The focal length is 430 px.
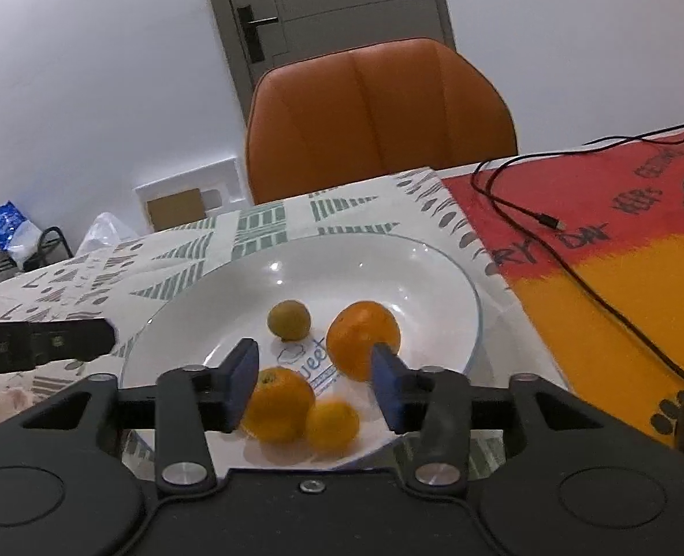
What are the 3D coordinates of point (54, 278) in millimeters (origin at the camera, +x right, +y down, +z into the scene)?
(-374, 7, 474)

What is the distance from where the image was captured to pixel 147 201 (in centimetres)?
163.8

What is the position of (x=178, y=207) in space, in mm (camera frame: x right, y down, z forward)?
(-667, -283, 1664)

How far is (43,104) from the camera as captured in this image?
55.21 inches

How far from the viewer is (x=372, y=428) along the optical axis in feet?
0.64

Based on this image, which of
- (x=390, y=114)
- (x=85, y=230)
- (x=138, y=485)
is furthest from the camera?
(x=85, y=230)

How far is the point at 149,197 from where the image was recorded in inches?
64.24

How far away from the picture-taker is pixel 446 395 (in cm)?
8.6

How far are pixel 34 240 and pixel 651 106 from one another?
2199mm

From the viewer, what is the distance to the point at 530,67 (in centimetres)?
102.6

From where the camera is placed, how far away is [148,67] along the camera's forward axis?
141.5 centimetres

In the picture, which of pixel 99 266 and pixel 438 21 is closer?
pixel 99 266

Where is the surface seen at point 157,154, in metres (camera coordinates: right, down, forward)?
(-0.749, -0.499, 1.592)

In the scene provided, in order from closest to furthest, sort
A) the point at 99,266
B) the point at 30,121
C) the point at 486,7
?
the point at 99,266, the point at 486,7, the point at 30,121

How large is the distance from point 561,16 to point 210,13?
4.022 ft

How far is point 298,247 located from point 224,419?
230 millimetres

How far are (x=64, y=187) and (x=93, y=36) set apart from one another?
681mm

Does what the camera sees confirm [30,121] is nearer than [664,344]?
No

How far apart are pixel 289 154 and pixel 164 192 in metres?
1.16

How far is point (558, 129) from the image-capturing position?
3.291 feet

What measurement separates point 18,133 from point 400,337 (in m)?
2.00

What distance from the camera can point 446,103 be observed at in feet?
2.32

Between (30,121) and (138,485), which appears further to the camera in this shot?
(30,121)
